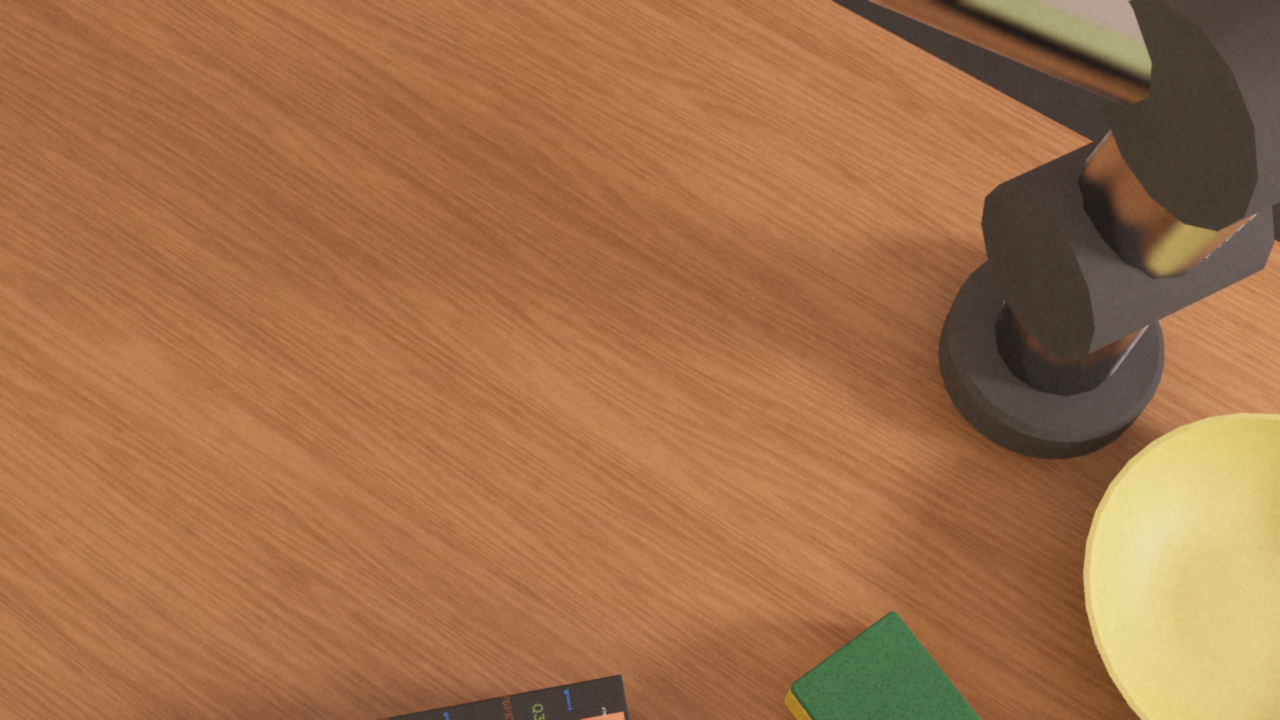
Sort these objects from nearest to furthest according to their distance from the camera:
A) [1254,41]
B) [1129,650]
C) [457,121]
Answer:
[1254,41], [1129,650], [457,121]

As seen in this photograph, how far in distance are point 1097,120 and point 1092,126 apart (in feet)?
0.038

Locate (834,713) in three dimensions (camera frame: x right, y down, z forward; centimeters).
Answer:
(9.2, 16.7, 73.3)

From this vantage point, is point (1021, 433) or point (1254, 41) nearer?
point (1254, 41)

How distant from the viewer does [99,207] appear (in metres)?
0.880

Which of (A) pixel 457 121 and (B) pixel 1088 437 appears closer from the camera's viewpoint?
(B) pixel 1088 437

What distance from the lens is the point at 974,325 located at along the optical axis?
81.5cm

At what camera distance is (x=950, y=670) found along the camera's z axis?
0.779 meters

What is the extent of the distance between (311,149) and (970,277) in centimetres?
38.1

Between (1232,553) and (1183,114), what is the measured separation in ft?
1.122

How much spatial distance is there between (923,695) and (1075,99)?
4.661 ft

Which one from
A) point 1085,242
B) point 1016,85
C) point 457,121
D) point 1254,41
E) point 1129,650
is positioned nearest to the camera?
point 1254,41

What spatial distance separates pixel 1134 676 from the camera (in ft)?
2.492

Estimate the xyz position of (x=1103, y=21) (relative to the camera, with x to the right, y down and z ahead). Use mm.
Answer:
(163, -119, 545)

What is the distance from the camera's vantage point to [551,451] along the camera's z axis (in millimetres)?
824

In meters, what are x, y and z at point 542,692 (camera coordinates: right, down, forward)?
(-0.045, 0.153, 0.715)

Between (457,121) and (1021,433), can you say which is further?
(457,121)

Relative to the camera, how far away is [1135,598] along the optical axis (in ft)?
2.576

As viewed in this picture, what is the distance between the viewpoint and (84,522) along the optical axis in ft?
2.649

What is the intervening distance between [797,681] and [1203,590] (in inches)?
8.75

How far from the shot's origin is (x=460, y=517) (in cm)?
80.9

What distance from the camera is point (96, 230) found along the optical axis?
0.874 m

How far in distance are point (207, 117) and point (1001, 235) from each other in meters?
0.468
